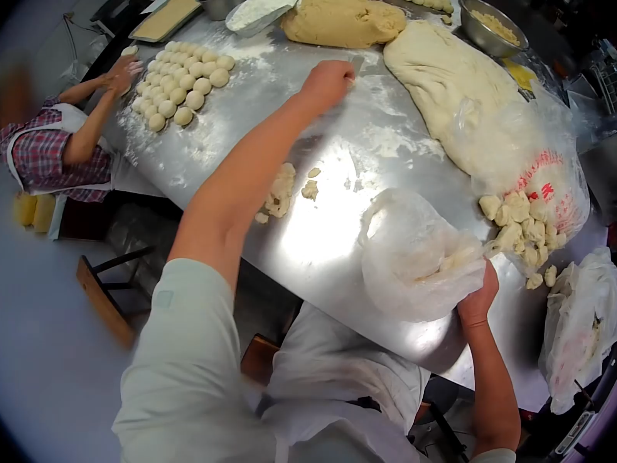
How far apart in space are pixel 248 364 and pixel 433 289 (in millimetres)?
522

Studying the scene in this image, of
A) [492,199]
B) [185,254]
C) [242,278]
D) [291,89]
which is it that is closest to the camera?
[185,254]

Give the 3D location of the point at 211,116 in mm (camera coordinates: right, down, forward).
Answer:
(-217, -257, 456)

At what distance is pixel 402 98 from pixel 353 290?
1.315 feet

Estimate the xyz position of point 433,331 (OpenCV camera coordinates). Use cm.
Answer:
(23.9, 19.2, 38.0)

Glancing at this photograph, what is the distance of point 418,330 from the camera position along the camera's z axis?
0.39 m

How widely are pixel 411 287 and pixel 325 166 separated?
257 millimetres

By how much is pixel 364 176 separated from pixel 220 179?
0.26 meters

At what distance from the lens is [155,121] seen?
1.436 ft

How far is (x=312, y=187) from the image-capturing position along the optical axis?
0.41 metres

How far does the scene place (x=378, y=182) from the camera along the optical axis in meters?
0.41

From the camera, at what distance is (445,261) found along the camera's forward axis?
33.7 cm

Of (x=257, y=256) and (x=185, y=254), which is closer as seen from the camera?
(x=185, y=254)

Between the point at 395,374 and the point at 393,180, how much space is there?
0.43 m

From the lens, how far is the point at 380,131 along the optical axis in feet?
1.36

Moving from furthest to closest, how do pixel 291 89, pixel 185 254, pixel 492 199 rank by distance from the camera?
pixel 291 89
pixel 492 199
pixel 185 254

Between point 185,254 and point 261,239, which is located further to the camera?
point 261,239

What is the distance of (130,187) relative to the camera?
0.69m

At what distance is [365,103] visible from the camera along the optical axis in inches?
16.47

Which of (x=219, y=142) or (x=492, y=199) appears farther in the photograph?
(x=219, y=142)

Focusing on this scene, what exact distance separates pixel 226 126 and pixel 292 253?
301 millimetres

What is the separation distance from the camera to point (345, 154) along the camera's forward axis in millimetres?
418

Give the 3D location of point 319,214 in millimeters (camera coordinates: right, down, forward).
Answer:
(20, -30, 418)
